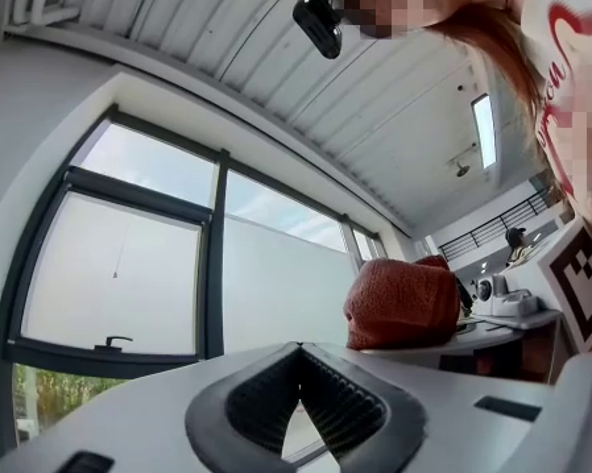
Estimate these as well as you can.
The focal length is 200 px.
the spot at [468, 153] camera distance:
2.1 m
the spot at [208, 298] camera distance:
0.9 m
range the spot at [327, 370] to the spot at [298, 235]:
1.8 m
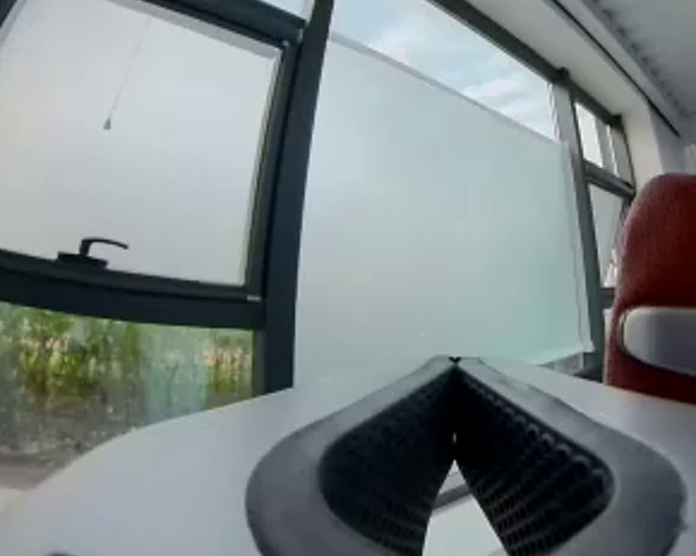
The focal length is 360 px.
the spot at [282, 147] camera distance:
1.0 m
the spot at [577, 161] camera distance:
1.8 m
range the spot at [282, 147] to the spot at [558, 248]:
1.5 m
